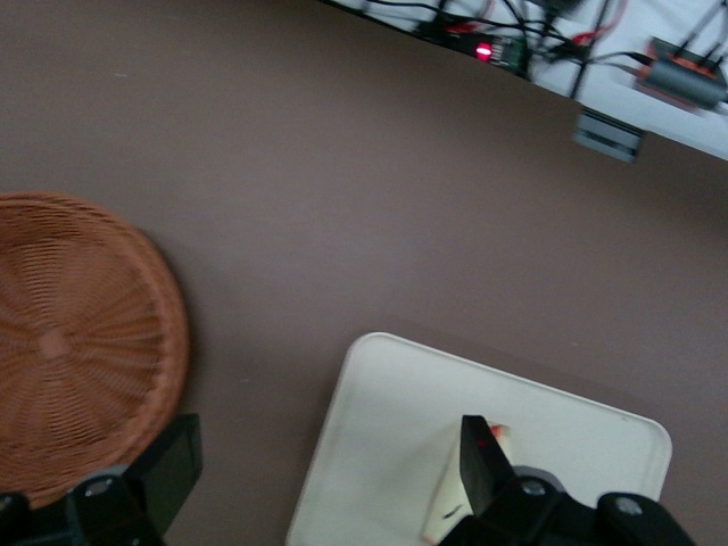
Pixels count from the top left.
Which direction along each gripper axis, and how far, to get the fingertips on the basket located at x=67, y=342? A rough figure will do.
Go 29 centimetres to the left, 6 centimetres down and 28 centimetres forward.
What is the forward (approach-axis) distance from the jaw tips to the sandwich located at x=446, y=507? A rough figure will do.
Still 26 centimetres.
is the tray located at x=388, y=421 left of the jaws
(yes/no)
No.
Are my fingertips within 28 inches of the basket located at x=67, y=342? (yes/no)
Yes.
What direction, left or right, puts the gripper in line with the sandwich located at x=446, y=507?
That's right.
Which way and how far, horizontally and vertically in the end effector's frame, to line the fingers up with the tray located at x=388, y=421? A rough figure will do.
The sideways and vertical offset from the gripper's axis to the tray located at x=388, y=421 is 4 centimetres to the right and 15 centimetres down.
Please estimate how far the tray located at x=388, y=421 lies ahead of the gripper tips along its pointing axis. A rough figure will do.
29 centimetres.
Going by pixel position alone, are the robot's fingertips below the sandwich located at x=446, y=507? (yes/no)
No.
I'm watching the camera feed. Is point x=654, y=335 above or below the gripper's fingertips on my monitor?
In the frame, point x=654, y=335 is above the gripper's fingertips.
